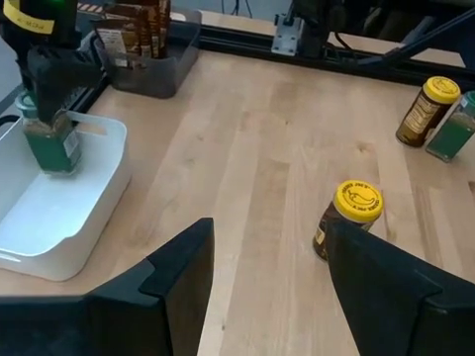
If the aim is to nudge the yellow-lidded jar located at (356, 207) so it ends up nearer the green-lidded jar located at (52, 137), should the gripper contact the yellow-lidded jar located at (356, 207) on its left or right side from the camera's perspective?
right

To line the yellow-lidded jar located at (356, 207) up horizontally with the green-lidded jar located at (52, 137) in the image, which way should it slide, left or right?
left

